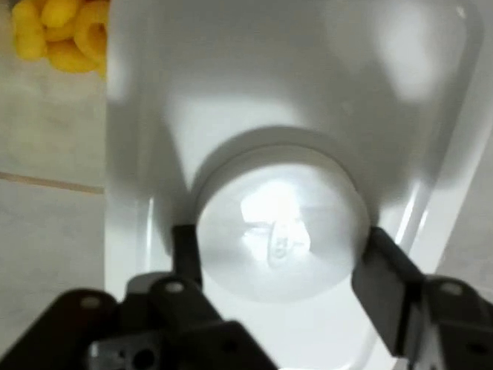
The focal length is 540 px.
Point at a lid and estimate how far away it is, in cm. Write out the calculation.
Position in the image: (309, 55)
Edges: (107, 136), (474, 167)
Size in pixels = sqrt((474 - 107)^2 + (167 - 136)^2) = 368 px
Physical size ≈ 11.4 cm
Distance = focal length * physical size / size in pixels = 540 * 11.4 / 368 = 16.7 cm
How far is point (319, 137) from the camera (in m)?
0.17
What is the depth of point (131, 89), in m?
0.15
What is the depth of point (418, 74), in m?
0.15
